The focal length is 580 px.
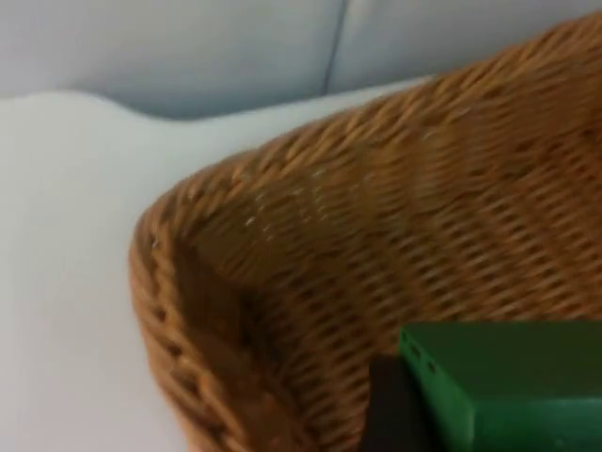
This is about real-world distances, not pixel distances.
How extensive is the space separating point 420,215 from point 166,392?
13.1 centimetres

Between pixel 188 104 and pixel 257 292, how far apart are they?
117 mm

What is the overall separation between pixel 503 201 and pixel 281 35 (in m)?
0.123

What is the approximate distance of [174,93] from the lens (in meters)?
0.277

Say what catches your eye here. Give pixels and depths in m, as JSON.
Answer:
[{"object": "green cube", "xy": [508, 386], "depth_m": 0.079}]

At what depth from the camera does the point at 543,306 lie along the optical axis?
232 mm

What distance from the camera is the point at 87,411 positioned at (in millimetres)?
209

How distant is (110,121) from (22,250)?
0.067 metres

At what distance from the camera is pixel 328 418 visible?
0.205 metres

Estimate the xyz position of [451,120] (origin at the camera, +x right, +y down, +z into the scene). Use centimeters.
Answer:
(5.2, -4.1, 20.5)

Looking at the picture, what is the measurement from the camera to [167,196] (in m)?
0.176

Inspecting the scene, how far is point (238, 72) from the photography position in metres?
0.278

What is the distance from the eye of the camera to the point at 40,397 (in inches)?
8.21

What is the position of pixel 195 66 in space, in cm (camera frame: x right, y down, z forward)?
(-5.0, -7.8, 26.4)

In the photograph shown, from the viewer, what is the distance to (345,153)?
0.193m

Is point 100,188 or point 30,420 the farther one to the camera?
point 100,188

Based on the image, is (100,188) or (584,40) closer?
(584,40)

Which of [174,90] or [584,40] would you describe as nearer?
[584,40]
